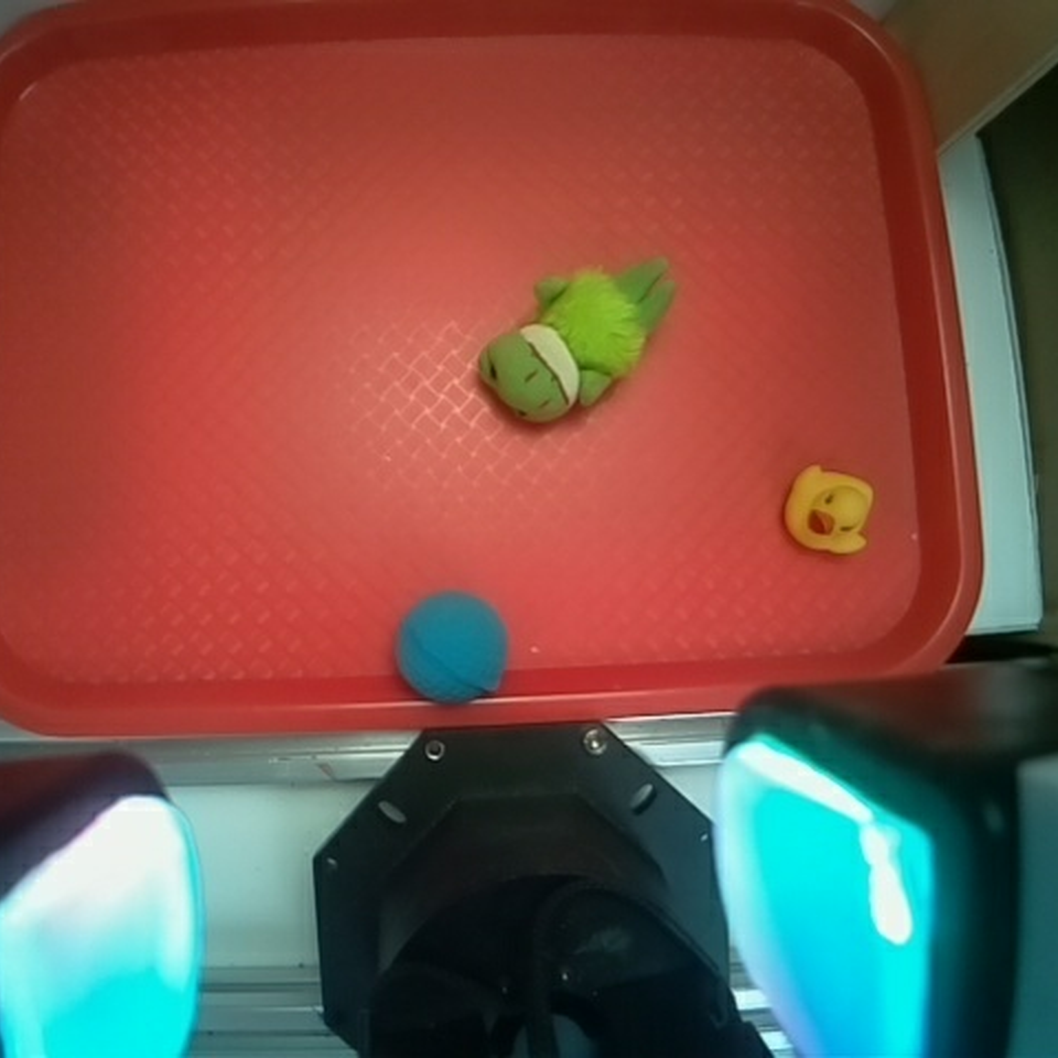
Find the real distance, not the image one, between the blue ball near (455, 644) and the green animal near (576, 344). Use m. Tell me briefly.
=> The blue ball near (455, 644) and the green animal near (576, 344) are 0.118 metres apart.
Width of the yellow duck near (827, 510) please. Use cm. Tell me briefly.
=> In reality, the yellow duck near (827, 510) is 3.0 centimetres wide.
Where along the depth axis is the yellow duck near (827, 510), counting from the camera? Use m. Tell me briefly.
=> The camera is separated from the yellow duck near (827, 510) by 0.275 metres.
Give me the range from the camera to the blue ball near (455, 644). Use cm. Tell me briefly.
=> The range from the camera to the blue ball near (455, 644) is 25.5 centimetres.
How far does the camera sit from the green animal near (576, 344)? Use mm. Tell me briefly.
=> The green animal near (576, 344) appears at a camera distance of 267 millimetres.
